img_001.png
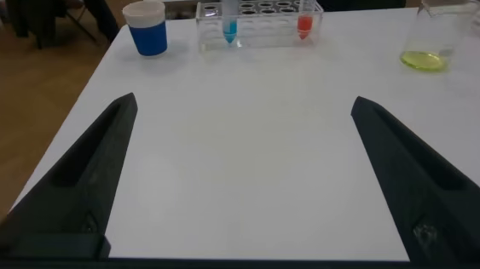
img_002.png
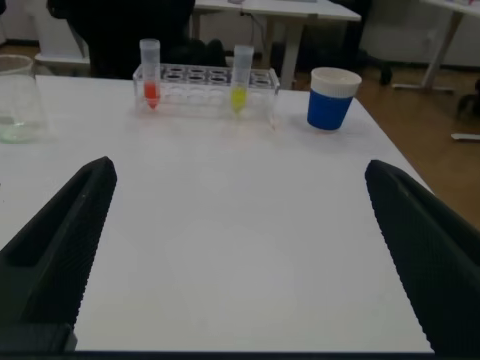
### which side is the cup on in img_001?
Left.

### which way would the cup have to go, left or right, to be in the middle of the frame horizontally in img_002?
Left.

